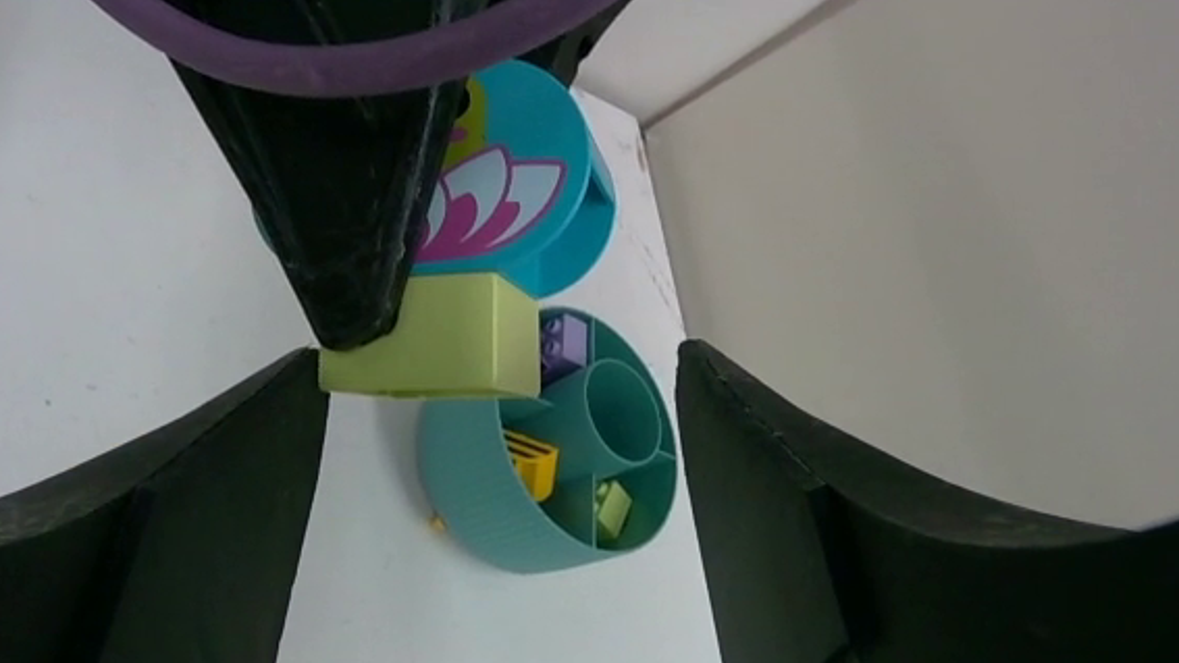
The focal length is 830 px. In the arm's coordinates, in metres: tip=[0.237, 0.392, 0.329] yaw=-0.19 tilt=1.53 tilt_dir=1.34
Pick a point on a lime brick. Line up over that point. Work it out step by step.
Lime brick: pixel (435, 339)
Spot straight below the gripper: (501, 363)
Offset right in the picture: about -0.017 m
Offset up in the picture: about -0.003 m
Picture right, in the arm's axes = (cos(yaw), sin(yaw)) = (cos(-0.19), sin(-0.19)) = (0.982, -0.189)
Picture up, in the arm's axes = (-sin(yaw), cos(yaw)) = (0.189, 0.982)
Move = offset right * picture right + offset up * picture up = -0.017 * (0.982, -0.189) + (-0.003) * (0.189, 0.982) = (-0.017, 0.000) m
Goal = tip + move = (0.237, 0.392) + (-0.017, 0.000) = (0.220, 0.392) m
Distance to move = sqrt((-0.017)^2 + 0.000^2) = 0.017 m
Already lined up (within 0.02 m)? 0.017 < 0.02, so yes
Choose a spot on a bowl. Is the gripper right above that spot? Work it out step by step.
Bowl: pixel (485, 497)
Spot straight below the gripper: (501, 363)
Offset right in the picture: about 0.188 m
Offset up in the picture: about 0.084 m, after correcting for the viewing angle (in raw pixels, the point is below the landing spot)
Picture right, in the arm's axes = (cos(yaw), sin(yaw)) = (cos(-0.19), sin(-0.19)) = (0.982, -0.189)
Picture up, in the arm's axes = (-sin(yaw), cos(yaw)) = (0.189, 0.982)
Move = offset right * picture right + offset up * picture up = 0.188 * (0.982, -0.189) + 0.084 * (0.189, 0.982) = (0.200, 0.047) m
Goal = tip + move = (0.237, 0.392) + (0.200, 0.047) = (0.437, 0.439) m
Distance to move = sqrt(0.200^2 + 0.047^2) = 0.205 m
Lined up (within 0.02 m)? 0.205 >= 0.02, so no
